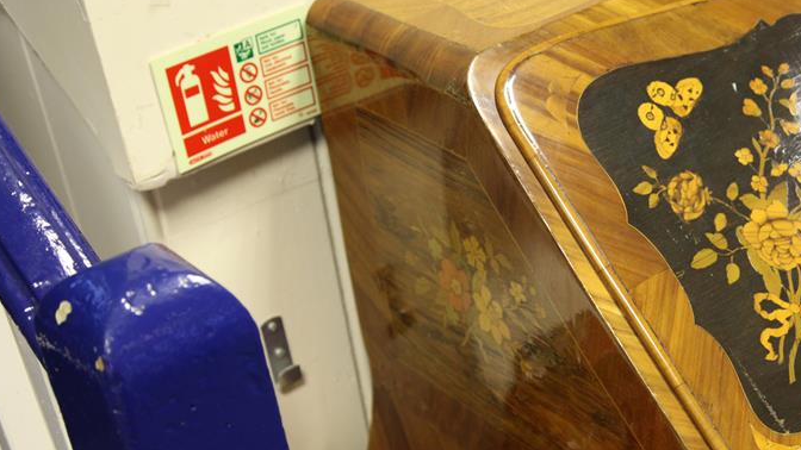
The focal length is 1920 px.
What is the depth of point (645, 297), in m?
1.383
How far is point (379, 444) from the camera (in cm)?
178.1
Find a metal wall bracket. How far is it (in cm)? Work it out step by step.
Position in the image: (280, 355)
Endpoints: (269, 319), (290, 389)
Span in the image = √((290 - 269)² + (389 - 319)²) = 73 px
Actual span ≈ 6.6 cm
Depth = focal length · actual span / span in the image = 1920 · 6.6 / 73 = 173.6 cm
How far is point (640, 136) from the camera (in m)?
1.433
